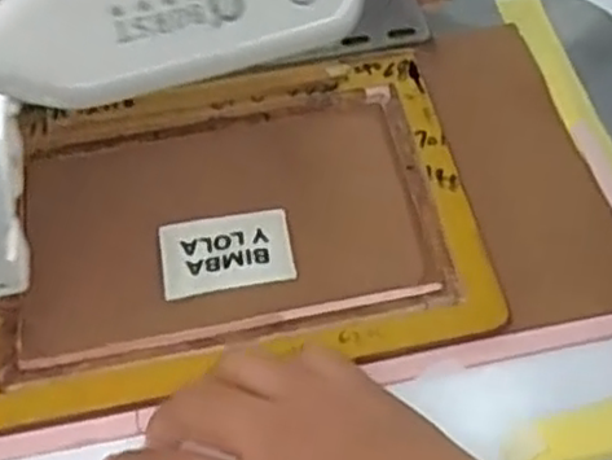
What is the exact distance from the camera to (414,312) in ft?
1.215

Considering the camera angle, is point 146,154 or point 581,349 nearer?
point 581,349

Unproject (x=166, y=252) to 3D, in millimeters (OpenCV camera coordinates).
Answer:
(-63, 10, 396)

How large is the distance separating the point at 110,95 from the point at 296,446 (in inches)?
5.21

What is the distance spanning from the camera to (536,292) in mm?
372

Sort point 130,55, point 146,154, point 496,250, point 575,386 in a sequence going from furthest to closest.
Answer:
point 146,154, point 496,250, point 575,386, point 130,55

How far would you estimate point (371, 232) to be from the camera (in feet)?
1.306

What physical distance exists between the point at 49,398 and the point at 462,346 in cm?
17.2

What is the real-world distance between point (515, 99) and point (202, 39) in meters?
0.275

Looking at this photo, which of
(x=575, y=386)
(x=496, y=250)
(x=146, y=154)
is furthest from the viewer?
(x=146, y=154)

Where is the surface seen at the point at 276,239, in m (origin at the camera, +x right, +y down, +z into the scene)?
(-0.014, 0.004, 0.398)

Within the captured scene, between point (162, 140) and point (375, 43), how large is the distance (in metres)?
0.123

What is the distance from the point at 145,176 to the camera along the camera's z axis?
423mm

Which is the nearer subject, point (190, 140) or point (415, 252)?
point (415, 252)

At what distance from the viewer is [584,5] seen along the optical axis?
0.481 m

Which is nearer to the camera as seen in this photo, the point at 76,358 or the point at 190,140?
the point at 76,358

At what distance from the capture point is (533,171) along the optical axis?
413 millimetres

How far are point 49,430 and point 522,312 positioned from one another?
0.202 meters

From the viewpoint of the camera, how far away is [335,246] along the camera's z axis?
0.395 meters

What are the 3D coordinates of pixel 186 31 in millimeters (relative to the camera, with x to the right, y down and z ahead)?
(-27, -46, 201)

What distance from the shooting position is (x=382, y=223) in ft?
1.315

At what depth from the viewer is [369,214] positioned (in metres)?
0.404

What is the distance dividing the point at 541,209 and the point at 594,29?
134mm
